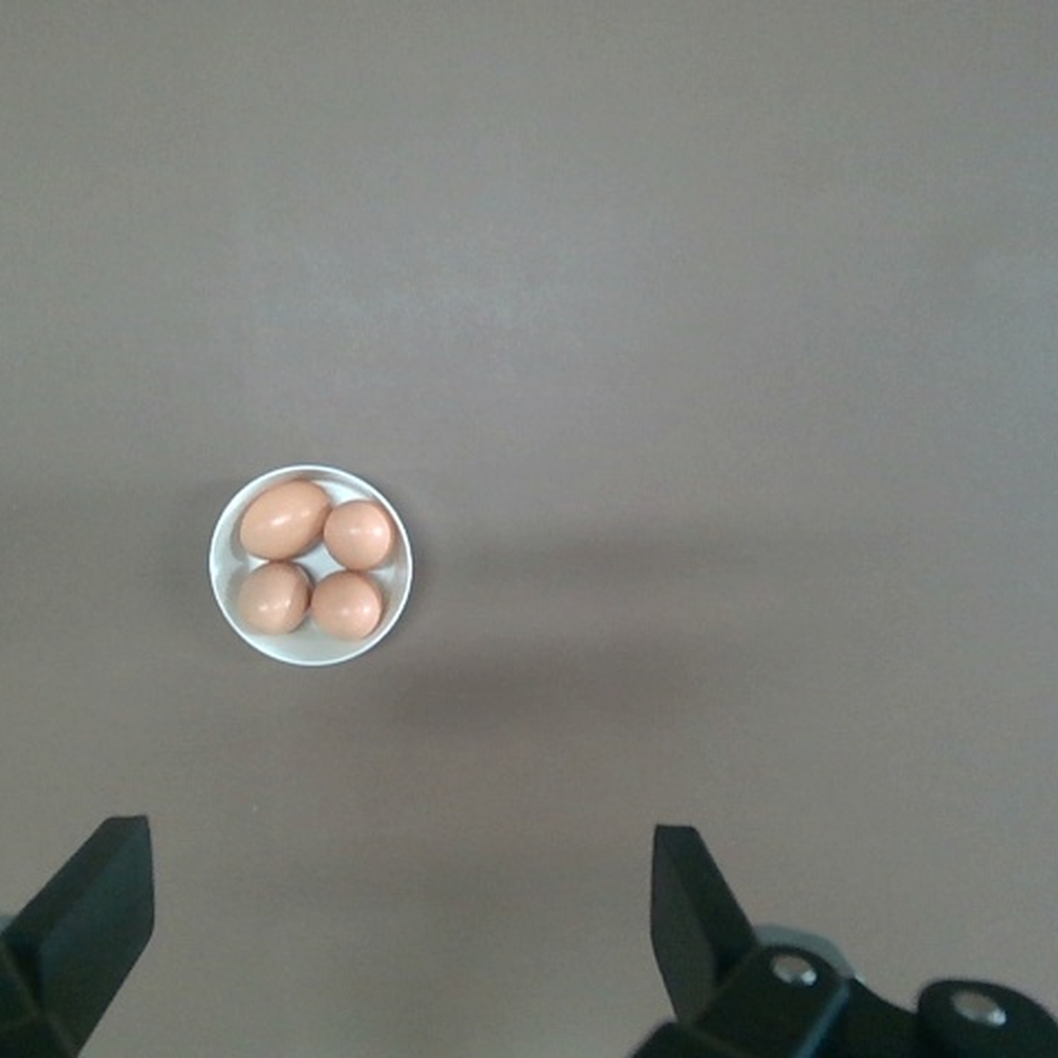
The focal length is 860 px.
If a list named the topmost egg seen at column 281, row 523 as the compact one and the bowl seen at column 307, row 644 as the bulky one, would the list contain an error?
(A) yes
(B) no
(B)
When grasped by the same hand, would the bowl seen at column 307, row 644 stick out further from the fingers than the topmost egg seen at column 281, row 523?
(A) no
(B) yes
(B)
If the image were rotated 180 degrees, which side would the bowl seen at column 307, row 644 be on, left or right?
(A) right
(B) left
(A)
